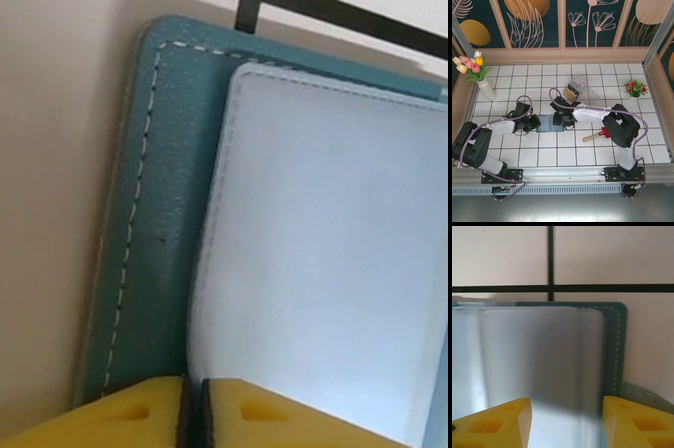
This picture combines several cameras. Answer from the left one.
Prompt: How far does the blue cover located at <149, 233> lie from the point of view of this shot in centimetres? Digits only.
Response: 8.8

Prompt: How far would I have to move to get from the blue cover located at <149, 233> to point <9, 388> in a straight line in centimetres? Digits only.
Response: 2.8

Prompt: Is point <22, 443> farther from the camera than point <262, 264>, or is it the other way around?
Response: point <262, 264>

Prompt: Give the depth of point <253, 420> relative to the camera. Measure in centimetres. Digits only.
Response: 7.9

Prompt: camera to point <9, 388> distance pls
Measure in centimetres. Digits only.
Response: 8.6

